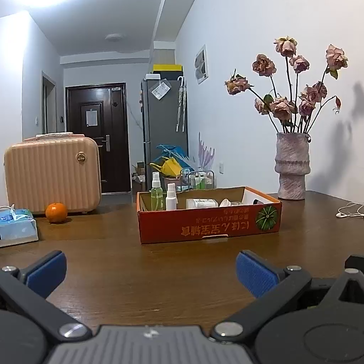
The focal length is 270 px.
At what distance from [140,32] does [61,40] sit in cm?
127.5

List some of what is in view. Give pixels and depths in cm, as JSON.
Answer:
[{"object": "red box", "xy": [210, 227], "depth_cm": 56.4}]

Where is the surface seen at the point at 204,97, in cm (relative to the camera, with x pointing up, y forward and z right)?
(85.1, 261.7, 23.8)

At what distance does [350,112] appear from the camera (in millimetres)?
820

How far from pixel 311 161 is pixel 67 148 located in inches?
38.94

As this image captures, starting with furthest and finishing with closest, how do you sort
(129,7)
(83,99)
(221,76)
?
(83,99)
(129,7)
(221,76)

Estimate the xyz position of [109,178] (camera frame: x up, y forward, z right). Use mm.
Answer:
(68, 5008, -1387)

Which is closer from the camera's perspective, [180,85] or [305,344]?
[305,344]

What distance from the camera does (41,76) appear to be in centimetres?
320.0

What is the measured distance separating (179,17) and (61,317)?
358.4 centimetres

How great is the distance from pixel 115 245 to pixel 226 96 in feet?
5.912

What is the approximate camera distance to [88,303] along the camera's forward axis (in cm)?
32.1

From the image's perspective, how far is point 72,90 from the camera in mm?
4629

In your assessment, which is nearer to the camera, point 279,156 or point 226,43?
point 279,156

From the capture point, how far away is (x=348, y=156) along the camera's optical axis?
861 mm

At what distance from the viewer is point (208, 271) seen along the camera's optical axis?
1.399 feet

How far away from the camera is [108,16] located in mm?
3028

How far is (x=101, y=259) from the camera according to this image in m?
0.467
